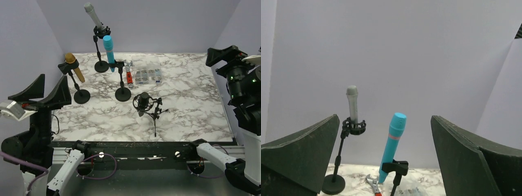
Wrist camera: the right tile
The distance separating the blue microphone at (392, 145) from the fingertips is 0.340 m.
